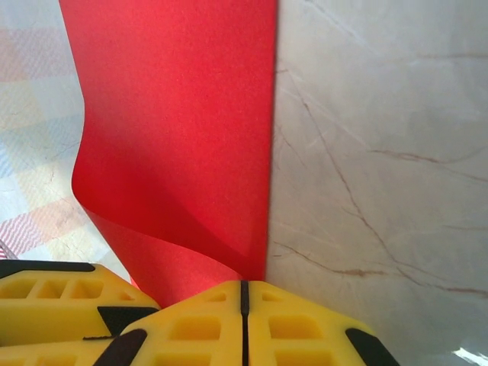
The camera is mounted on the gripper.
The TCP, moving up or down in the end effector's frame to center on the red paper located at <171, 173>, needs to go 30 mm up.
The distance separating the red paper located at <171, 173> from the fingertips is 47 mm.
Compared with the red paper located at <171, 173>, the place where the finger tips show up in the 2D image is lower.
